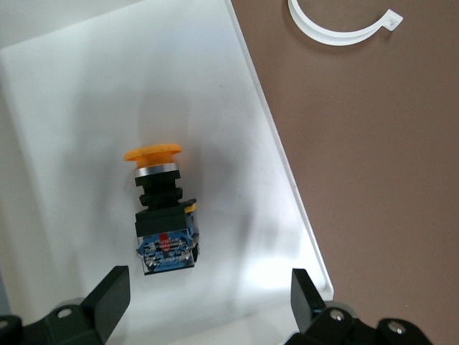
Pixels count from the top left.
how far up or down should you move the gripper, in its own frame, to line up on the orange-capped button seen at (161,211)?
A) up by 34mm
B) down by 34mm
A
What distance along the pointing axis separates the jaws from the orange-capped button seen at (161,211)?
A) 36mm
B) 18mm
B
